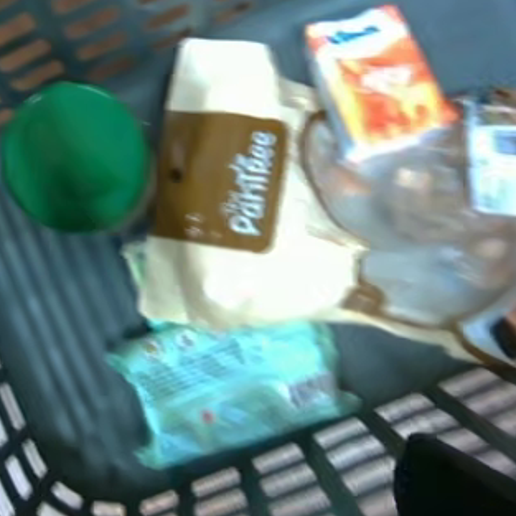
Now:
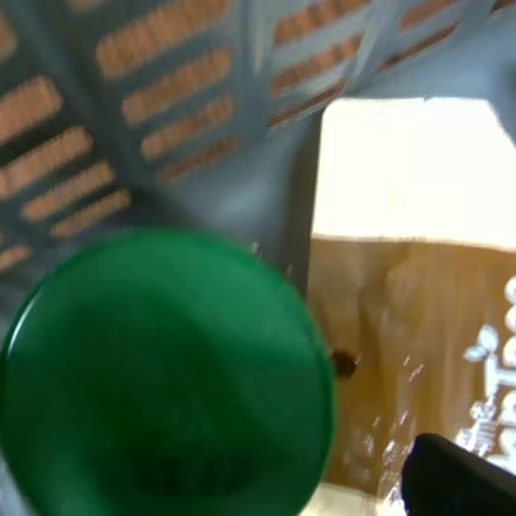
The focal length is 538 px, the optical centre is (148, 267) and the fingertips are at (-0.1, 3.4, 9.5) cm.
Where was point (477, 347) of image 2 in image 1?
[234, 163]
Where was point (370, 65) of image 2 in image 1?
[202, 20]
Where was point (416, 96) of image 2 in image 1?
[227, 39]
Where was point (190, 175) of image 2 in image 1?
[107, 75]
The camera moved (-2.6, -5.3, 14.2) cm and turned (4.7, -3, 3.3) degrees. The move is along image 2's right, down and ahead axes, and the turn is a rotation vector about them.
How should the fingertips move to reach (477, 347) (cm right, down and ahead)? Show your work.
Match in image 1: (234, 163)
Lens distortion: small
With the camera's turn undone = (234, 163) rotated by (-4.7, 3, -3.3) degrees = (257, 202)
Parallax in x = 257 − 477 = -220 px
Pixels from centre = 257 − 148 = 109 px
Depth = (focal length × move right − pixels from centre × move ahead) ÷ parallax = (538 × (-2.6) − 109 × 14.2) ÷ (-220) = (-1398.8 − 1547.8) ÷ (-220) = -2946.6 ÷ (-220) = 13.4 cm
Right of the camera = (x − centre x) × depth ÷ focal length = (477 − 148) × 13.4 ÷ 538 = 8.2 cm
Down from the camera = (y − centre y) × depth ÷ focal length = (347 − 267) × 13.4 ÷ 538 = 2.0 cm
From the fingertips = (right, down, depth) − fingertips = (8.2, 2.0, 13.4) − (-0.1, 3.4, 9.5) = (8.3, -1.4, 3.9) cm
Would closing now pinch that exact spot? no
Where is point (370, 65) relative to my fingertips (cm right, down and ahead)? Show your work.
Match in image 1: (202, 20)
Lens distortion: small
With the camera's turn undone = (202, 20) rotated by (-4.7, 3, -3.3) degrees = (216, 67)
Parallax in x = 216 − 370 = -154 px
Pixels from centre = 216 − 148 = 68 px
Depth = (focal length × move right − pixels from centre × move ahead) ÷ parallax = (538 × (-2.6) − 68 × 14.2) ÷ (-154) = (-1398.8 − 965.6) ÷ (-154) = -2364.4 ÷ (-154) = 15.4 cm
Right of the camera = (x − centre x) × depth ÷ focal length = (370 − 148) × 15.4 ÷ 538 = 6.4 cm
Down from the camera = (y − centre y) × depth ÷ focal length = (65 − 267) × 15.4 ÷ 538 = -5.8 cm
From the fingertips = (right, down, depth) − fingertips = (6.4, -5.8, 15.4) − (-0.1, 3.4, 9.5) = (6.5, -9.2, 5.9) cm
Would closing now pinch that exact spot? no
